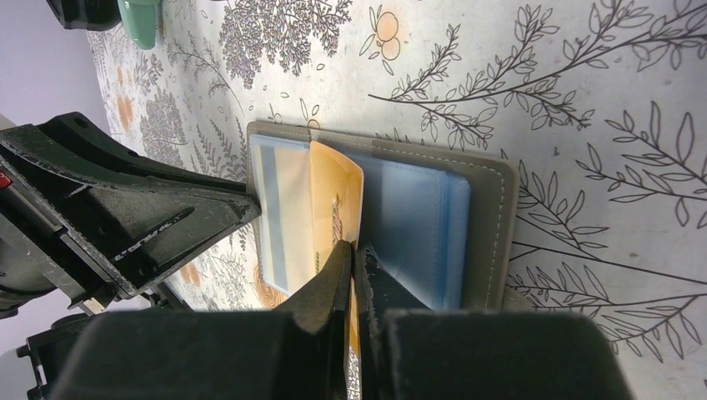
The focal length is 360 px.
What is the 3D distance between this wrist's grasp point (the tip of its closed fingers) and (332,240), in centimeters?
1.8

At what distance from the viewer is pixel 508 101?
0.337 feet

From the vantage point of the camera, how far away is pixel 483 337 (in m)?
0.032

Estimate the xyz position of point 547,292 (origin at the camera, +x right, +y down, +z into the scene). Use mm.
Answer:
(57, 27, 108)

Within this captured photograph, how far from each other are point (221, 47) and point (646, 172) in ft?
0.739

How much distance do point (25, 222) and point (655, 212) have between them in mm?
251

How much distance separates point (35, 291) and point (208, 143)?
13.8 cm

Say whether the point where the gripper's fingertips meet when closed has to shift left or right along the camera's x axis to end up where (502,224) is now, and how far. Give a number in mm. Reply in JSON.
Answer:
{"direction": "right", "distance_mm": 45}

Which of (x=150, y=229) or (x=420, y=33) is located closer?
(x=420, y=33)

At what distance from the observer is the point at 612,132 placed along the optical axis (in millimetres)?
86

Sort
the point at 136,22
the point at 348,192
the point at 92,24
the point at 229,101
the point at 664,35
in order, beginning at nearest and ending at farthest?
the point at 664,35
the point at 348,192
the point at 229,101
the point at 136,22
the point at 92,24

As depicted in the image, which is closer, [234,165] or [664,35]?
[664,35]

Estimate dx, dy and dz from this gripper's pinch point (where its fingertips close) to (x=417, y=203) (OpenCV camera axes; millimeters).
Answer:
(22, -18, -22)

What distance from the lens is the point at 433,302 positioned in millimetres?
130

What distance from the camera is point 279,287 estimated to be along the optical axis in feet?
0.717

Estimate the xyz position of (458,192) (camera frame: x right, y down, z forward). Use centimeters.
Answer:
(3.2, -0.4, 11.5)

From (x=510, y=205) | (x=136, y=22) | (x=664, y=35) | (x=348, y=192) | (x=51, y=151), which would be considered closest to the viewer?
(x=664, y=35)

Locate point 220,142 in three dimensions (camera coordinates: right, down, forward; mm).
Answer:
(-97, -44, 257)

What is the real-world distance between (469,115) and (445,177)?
0.021 metres

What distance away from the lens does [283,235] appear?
7.95 inches

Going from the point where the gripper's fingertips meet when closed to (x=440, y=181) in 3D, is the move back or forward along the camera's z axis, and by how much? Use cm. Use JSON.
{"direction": "back", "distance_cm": 3.1}

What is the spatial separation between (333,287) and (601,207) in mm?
72

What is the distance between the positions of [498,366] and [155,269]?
0.216 meters

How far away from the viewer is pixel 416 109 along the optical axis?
127 millimetres

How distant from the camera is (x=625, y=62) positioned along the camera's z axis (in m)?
0.081

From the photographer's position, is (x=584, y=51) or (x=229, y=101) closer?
(x=584, y=51)

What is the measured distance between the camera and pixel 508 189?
4.13 inches
